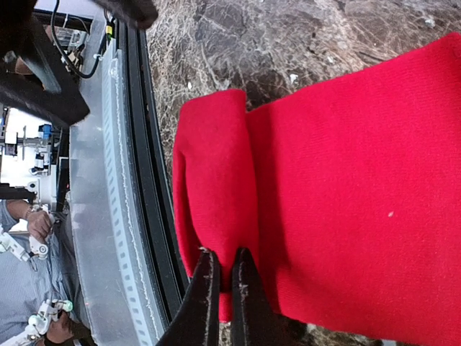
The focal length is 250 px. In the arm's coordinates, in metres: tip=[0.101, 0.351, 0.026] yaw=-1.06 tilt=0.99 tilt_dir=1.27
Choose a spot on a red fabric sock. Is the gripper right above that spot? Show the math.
Red fabric sock: at (335, 179)
Going straight down, the gripper lands at: (251, 254)
Gap right in the image: about 0.034 m
Gap up in the image: about 0.027 m
Image right, in the arm's axes = (cos(yaw), sin(yaw)) = (cos(-1.06), sin(-1.06)) = (0.489, -0.872)
Image up, in the arm's axes = (-sin(yaw), cos(yaw)) = (0.872, 0.489)
Move = gap right * image right + gap up * image up = 0.034 * (0.489, -0.872) + 0.027 * (0.872, 0.489) = (0.040, -0.016) m
New position = tip + move = (0.101, 0.351) + (0.040, -0.016) = (0.141, 0.335) m
Distance to move = sqrt(0.040^2 + (-0.016)^2) = 0.043 m
Lined up (within 0.02 m)? 0.043 >= 0.02, so no
